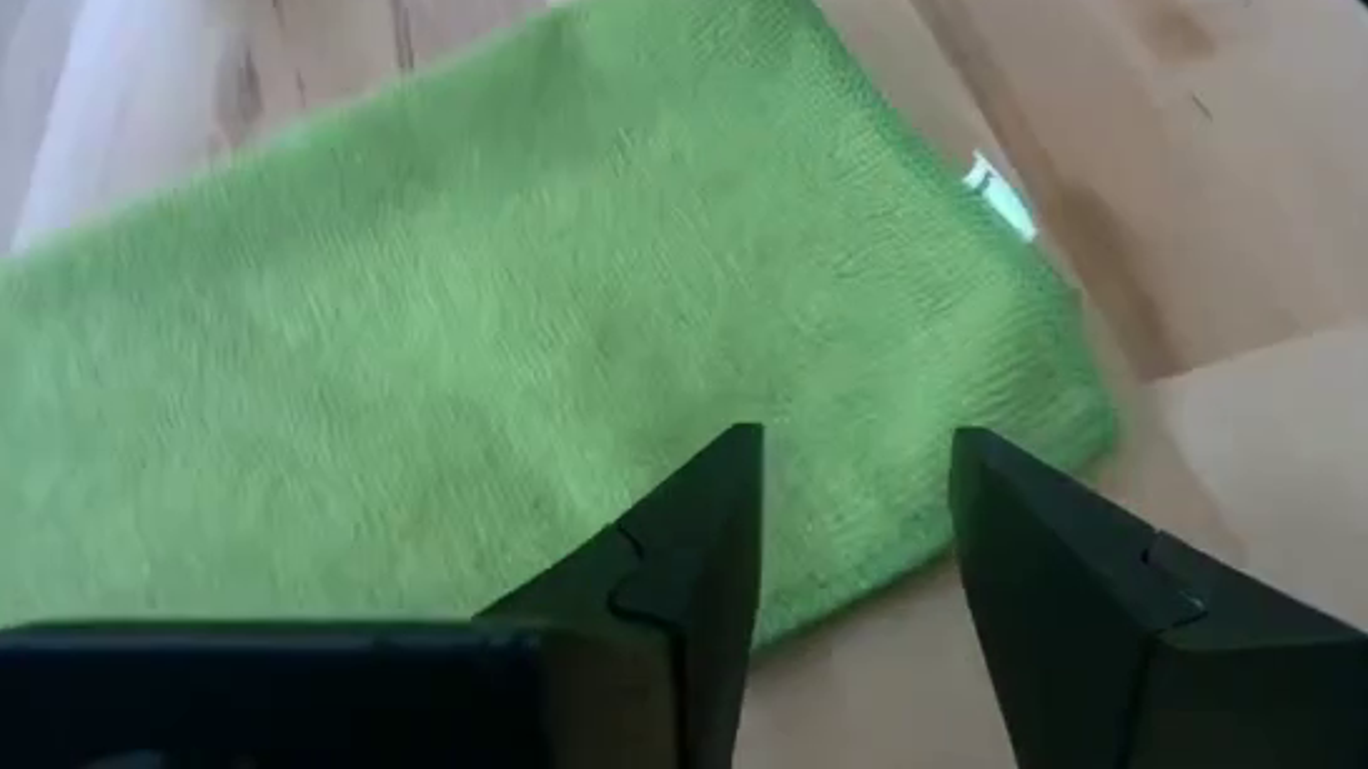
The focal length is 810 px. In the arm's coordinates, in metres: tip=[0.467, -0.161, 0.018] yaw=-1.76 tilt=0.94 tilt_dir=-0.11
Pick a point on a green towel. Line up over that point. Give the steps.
Green towel: at (359, 369)
Spot straight below the gripper: (879, 530)
Offset right in the image: about -0.104 m
Offset up in the image: about 0.039 m
Image right, in the arm's axes = (cos(yaw), sin(yaw)) = (cos(-1.76), sin(-1.76)) = (-0.188, -0.982)
Image up, in the arm's axes = (-sin(yaw), cos(yaw)) = (0.982, -0.188)
Move = offset right * image right + offset up * image up = -0.104 * (-0.188, -0.982) + 0.039 * (0.982, -0.188) = (0.058, 0.095) m
Target = tip + move = (0.467, -0.161) + (0.058, 0.095) = (0.525, -0.066) m
Length of the move = sqrt(0.058^2 + 0.095^2) = 0.111 m
Lined up already (within 0.02 m)? 0.111 >= 0.02, so no
